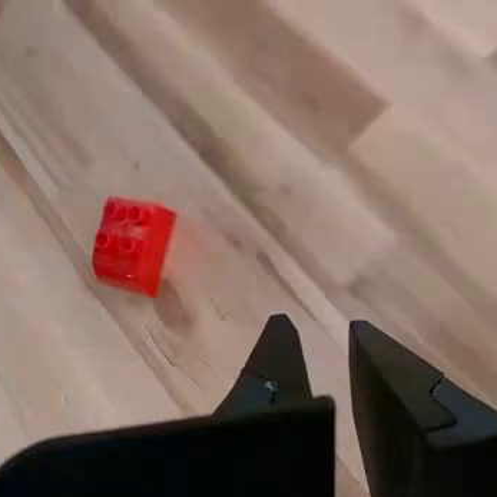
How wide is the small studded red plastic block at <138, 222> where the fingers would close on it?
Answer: 3.6 centimeters
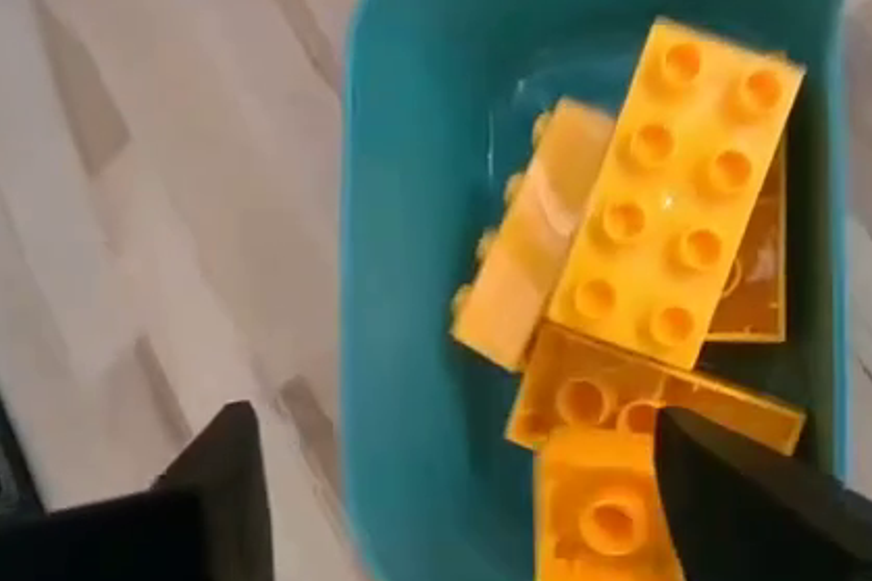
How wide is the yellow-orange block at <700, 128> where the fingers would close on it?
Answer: 3.1 centimeters
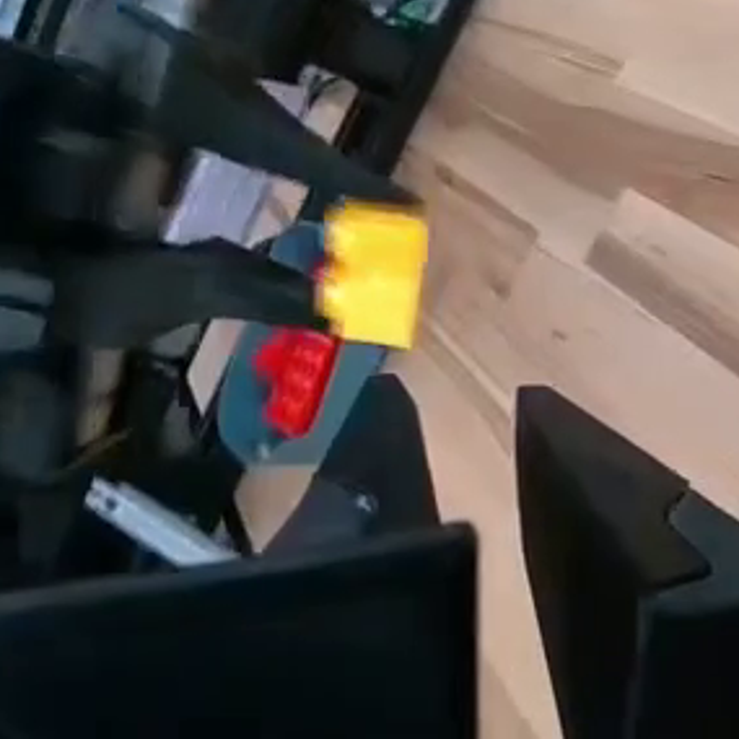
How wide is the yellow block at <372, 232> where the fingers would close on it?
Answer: 2.7 centimeters
